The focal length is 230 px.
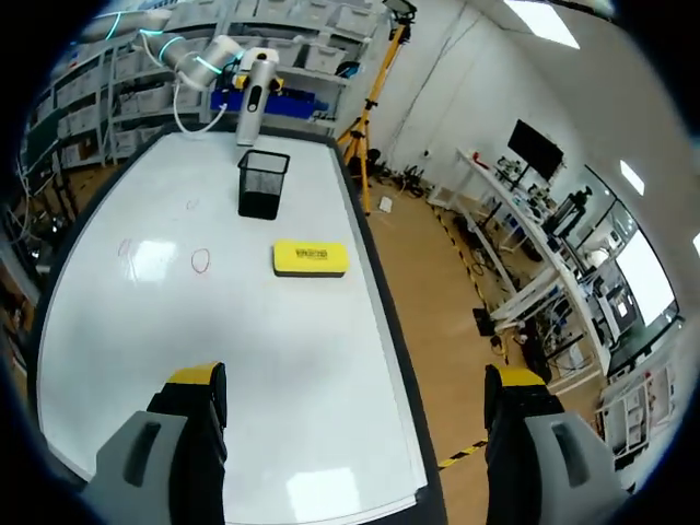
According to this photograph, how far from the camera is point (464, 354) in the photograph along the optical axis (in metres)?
1.326

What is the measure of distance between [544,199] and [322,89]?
2.686m

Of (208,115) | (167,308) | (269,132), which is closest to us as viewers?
(167,308)

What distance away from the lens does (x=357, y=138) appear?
165.3 cm

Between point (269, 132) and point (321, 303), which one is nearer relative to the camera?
point (321, 303)

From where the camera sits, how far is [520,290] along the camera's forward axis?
7.014 ft

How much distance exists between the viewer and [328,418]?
21.8 cm

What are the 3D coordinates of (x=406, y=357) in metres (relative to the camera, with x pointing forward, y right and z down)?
(0.313, 0.074, 0.130)

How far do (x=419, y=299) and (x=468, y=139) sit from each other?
7.876 ft

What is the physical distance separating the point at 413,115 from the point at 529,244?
277.5 centimetres

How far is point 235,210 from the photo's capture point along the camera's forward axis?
366mm

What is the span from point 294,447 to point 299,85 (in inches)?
95.39

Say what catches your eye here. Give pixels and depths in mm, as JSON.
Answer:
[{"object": "cup", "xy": [263, 184], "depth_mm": 323}, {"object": "eraser", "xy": [311, 258], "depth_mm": 324}]

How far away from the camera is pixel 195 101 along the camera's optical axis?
3.969 ft

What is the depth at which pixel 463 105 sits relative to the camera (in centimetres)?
207.0

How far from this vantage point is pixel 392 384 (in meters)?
0.271

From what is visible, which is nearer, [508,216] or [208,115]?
[208,115]

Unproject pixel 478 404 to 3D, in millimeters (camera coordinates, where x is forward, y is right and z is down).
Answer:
(1114, 772, 858)
